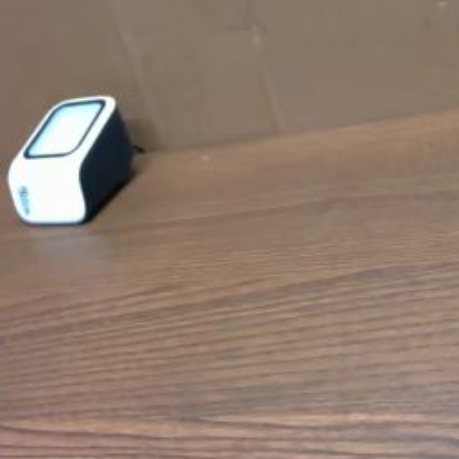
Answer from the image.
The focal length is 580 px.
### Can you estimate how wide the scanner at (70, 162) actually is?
14.4cm.

